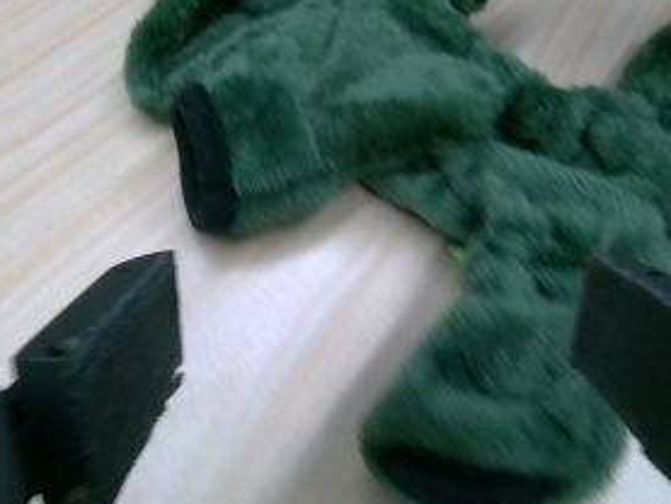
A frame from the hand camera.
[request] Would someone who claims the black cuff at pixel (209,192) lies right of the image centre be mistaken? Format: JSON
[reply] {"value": "yes"}
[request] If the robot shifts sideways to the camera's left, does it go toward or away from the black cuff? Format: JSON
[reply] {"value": "toward"}
